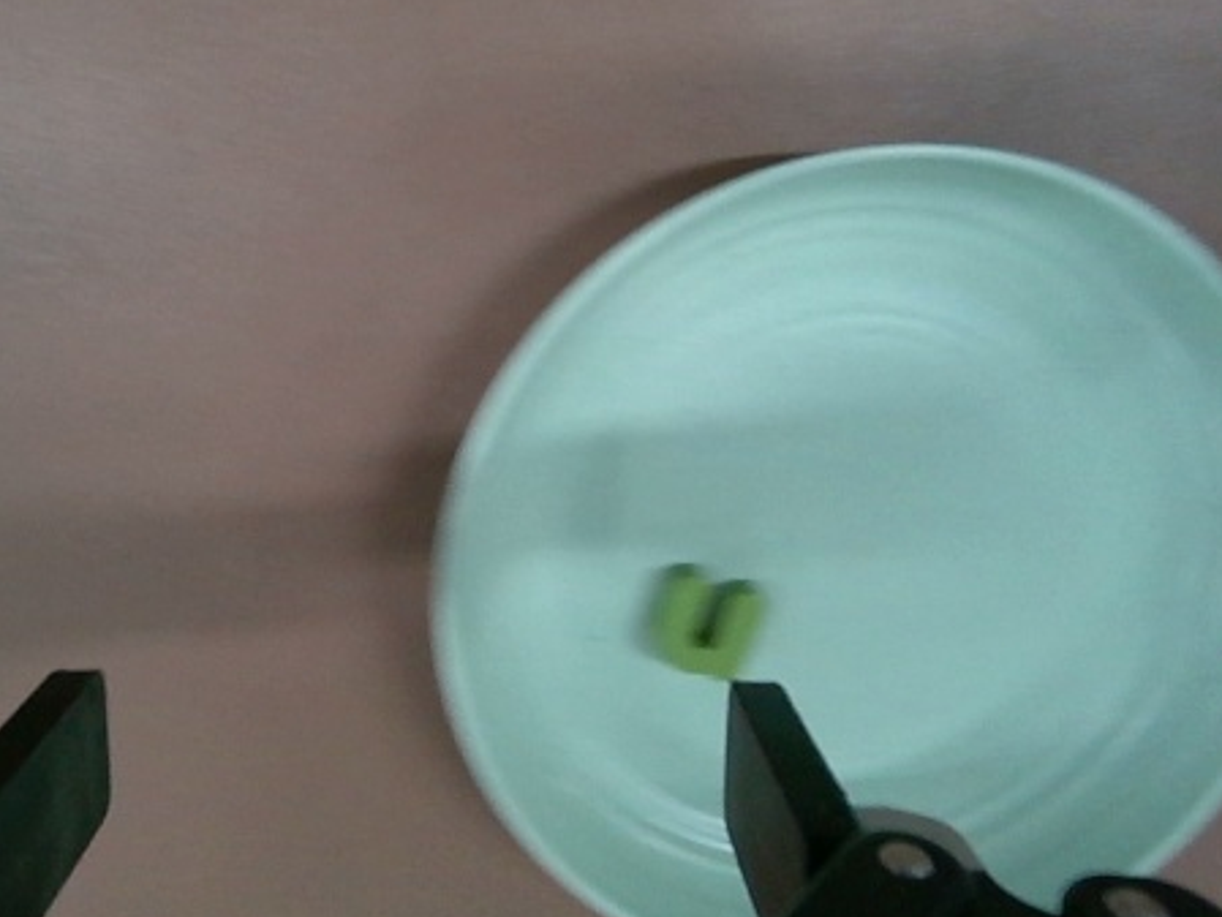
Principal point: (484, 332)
From the gripper camera's point of view, where exactly is the green letter? Please answer with x, y, z in inches using the axes x right, y down, z forward.
(2.1, 2.7, 9.9)

